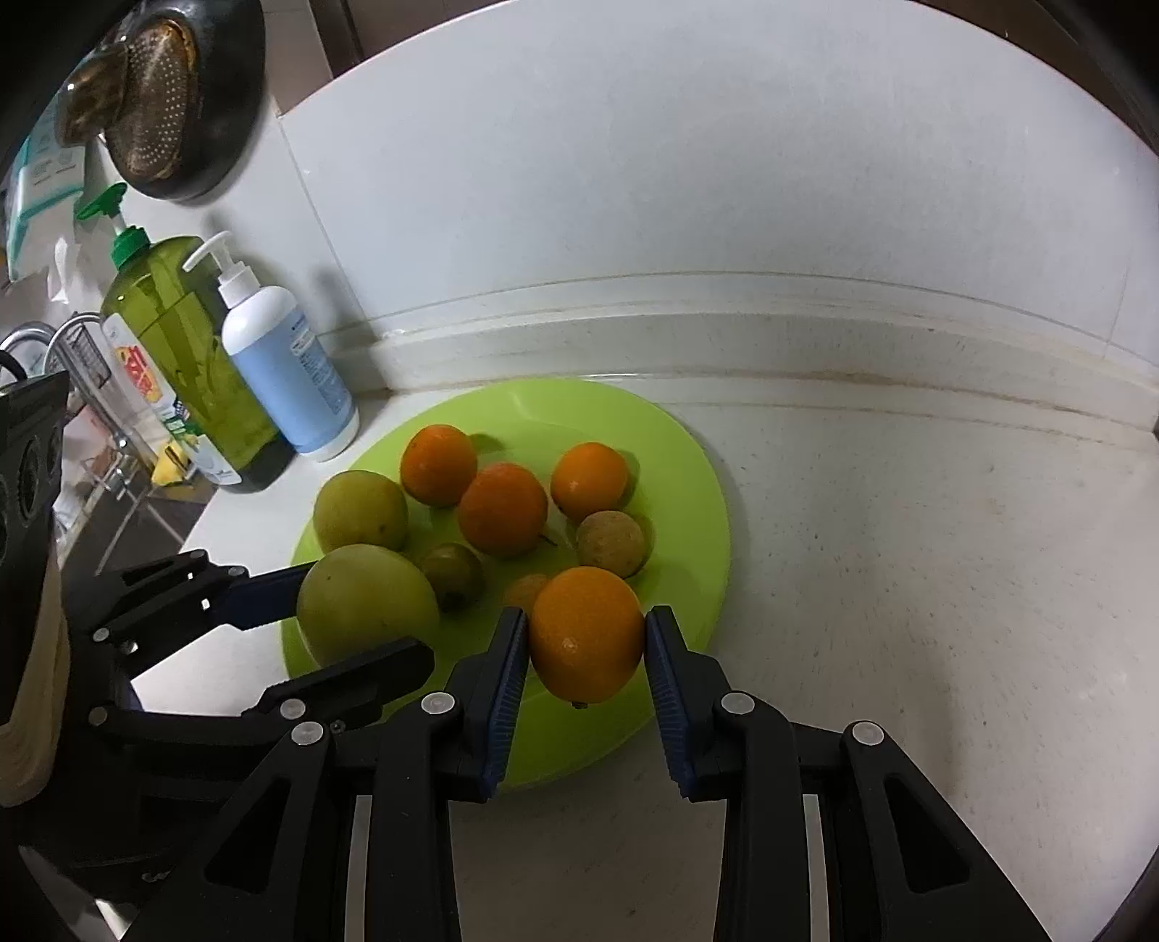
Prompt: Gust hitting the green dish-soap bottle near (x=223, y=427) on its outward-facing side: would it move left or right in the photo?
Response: right

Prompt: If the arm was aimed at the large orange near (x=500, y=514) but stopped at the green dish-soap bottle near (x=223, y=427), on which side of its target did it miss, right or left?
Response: left

